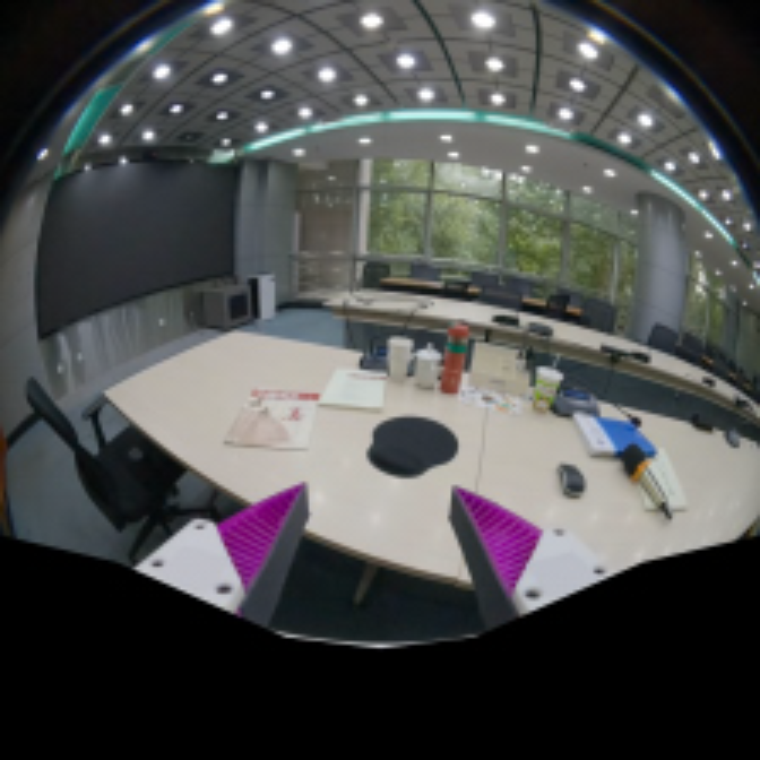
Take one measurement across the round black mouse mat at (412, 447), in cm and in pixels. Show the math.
True span ≈ 21.1 cm
Edge pixels: (368, 447), (456, 447)
Span in pixels = 456 - 368 = 88 px
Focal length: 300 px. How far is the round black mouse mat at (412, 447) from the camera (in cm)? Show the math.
Depth = focal length * true span / span in pixels = 300 * 21.1 / 88 = 71.9 cm
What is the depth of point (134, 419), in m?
0.668
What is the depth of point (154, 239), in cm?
288.5
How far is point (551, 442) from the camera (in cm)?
71.0
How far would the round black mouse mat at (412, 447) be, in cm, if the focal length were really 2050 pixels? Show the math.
Depth = focal length * true span / span in pixels = 2050 * 21.1 / 88 = 491.5 cm
